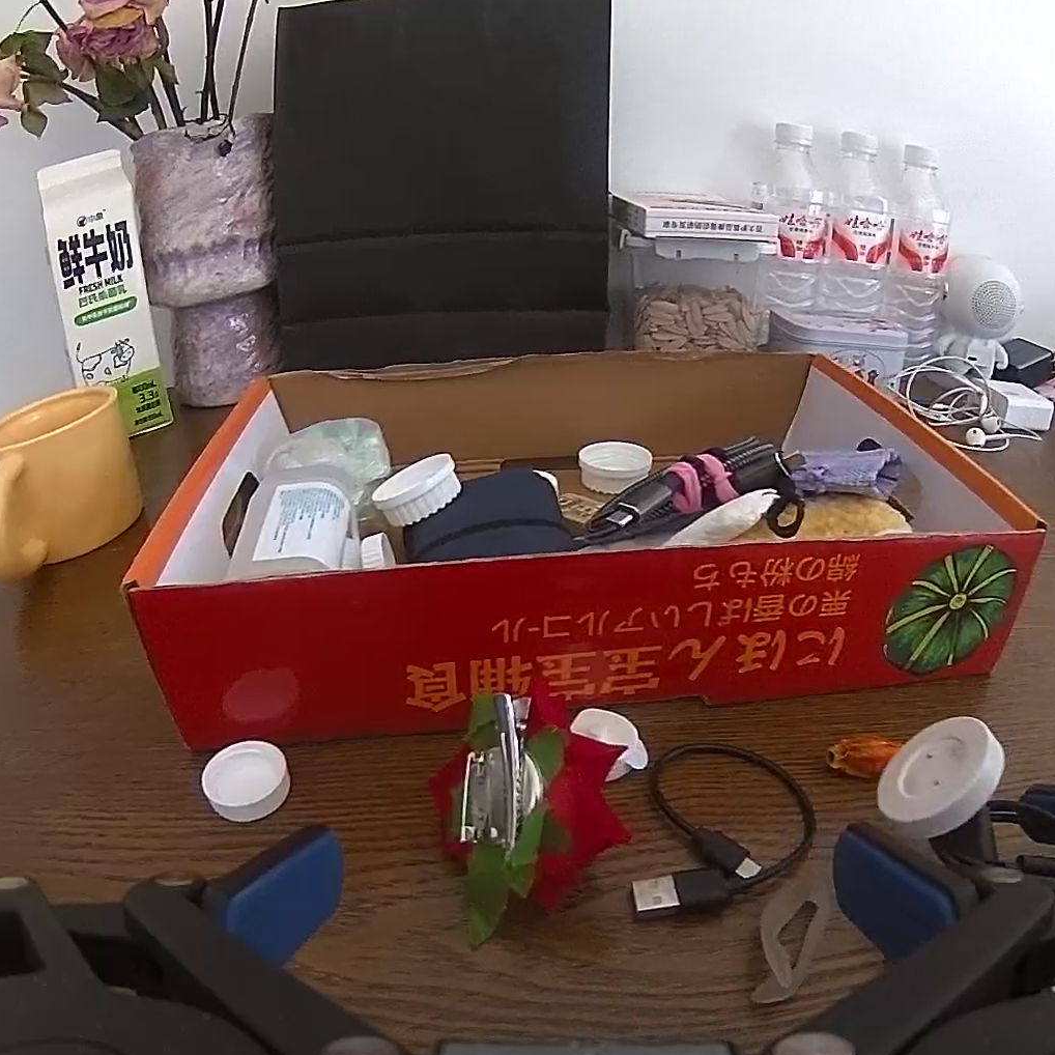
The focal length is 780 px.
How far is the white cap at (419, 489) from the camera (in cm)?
35.3
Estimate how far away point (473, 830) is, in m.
0.20
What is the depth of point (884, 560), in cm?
25.1
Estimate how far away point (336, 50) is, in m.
0.42
